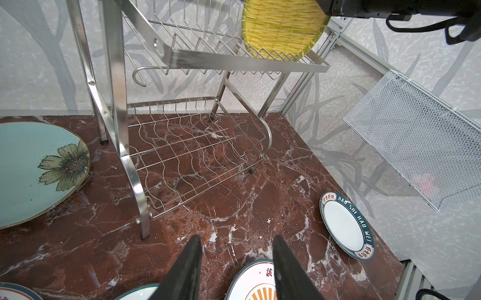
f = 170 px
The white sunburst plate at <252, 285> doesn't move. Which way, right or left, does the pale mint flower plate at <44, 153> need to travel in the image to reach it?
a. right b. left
a

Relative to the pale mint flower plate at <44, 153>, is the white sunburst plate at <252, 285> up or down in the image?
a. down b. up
a

